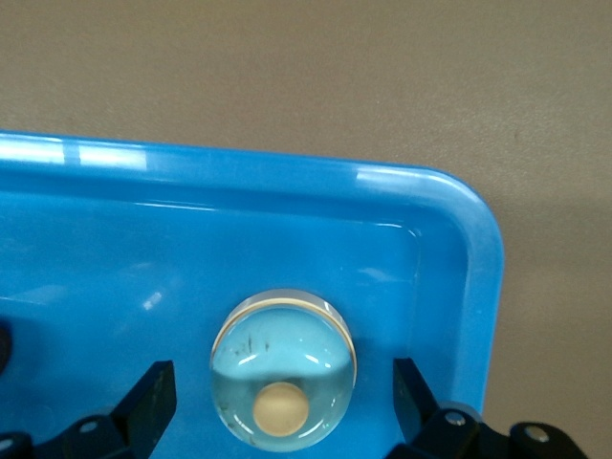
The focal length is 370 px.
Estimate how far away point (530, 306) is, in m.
0.175
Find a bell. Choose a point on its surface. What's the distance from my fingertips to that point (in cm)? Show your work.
Where the fingertips would meet: pixel (283, 365), depth ≈ 16.4 cm
Bell: pixel (284, 369), depth ≈ 13.9 cm
Ahead = object depth − fingertip depth = 13.9 − 16.4 = -2.5 cm
Right of the fingertips ≈ 0.2 cm
Down from the fingertips ≈ -0.8 cm
Total distance = √(ahead² + right² + down²) = √((-2.5)² + 0.2² + (-0.8)²) = 2.6 cm
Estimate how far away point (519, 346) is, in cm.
17.7
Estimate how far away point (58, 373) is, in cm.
17.3
